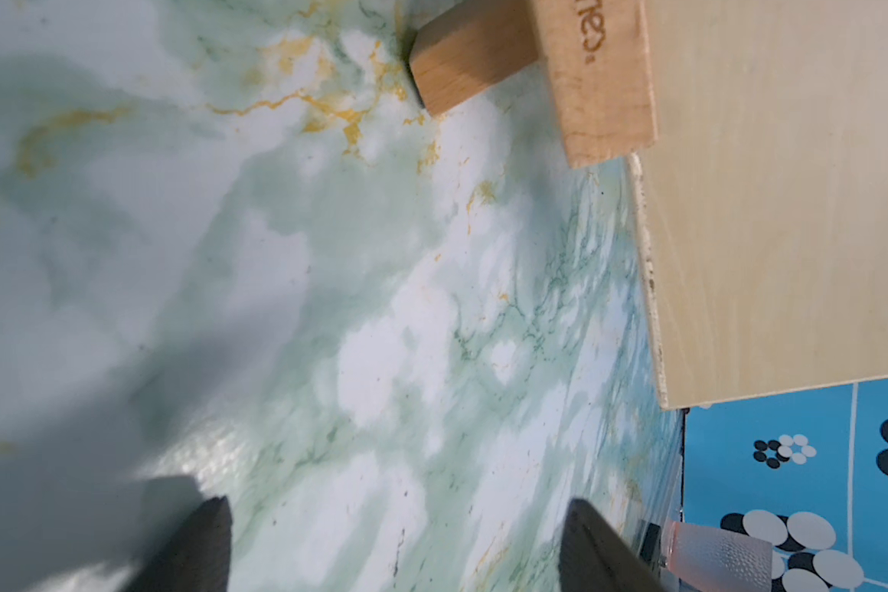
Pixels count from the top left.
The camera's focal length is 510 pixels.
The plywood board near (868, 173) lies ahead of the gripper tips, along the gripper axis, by 68 millimetres.
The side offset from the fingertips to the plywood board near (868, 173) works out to 129 millimetres to the right.
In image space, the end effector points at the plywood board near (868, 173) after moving up.
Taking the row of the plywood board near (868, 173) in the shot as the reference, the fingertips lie below it.
